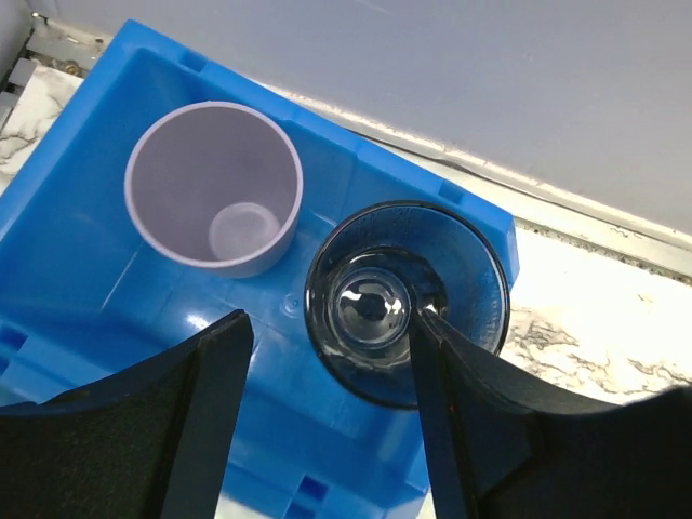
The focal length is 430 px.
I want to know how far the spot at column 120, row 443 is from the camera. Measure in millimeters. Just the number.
63
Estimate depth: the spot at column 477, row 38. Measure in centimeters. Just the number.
21.7
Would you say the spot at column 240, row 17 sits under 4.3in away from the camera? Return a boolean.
False
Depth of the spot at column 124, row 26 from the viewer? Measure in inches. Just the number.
7.7
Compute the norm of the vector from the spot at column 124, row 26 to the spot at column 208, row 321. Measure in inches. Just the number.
6.8
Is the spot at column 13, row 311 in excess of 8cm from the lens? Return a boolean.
True
